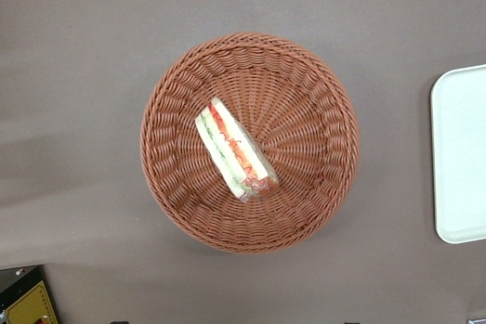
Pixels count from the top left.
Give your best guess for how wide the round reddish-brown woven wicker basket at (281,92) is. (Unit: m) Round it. 0.28 m
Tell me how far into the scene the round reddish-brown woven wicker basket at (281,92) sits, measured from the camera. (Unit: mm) 496 mm
